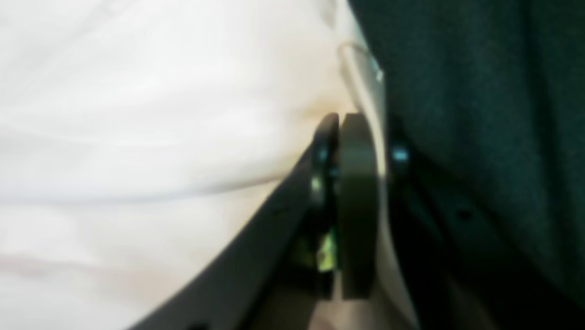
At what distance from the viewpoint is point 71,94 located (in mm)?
151

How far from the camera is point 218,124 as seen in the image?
0.468 ft

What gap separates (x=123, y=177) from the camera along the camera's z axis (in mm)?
150

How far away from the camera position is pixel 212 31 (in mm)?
142

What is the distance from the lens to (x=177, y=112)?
14.6 centimetres

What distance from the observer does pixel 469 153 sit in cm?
13.7

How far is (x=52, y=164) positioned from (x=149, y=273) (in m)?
0.047

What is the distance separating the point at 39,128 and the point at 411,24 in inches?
4.98

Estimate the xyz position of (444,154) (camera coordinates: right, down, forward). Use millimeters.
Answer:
(52, -4, 140)

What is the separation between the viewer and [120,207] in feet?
0.497

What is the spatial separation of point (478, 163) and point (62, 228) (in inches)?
5.53

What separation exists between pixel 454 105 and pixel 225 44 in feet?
0.252

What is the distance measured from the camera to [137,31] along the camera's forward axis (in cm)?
14.7

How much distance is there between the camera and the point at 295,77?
136 millimetres

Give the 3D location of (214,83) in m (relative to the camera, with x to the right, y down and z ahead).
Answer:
(-0.023, -0.025, 0.142)

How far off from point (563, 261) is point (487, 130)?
5.1 cm

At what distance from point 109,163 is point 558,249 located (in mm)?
150

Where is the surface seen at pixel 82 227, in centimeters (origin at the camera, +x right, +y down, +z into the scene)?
(-6.8, 2.1, 15.5)
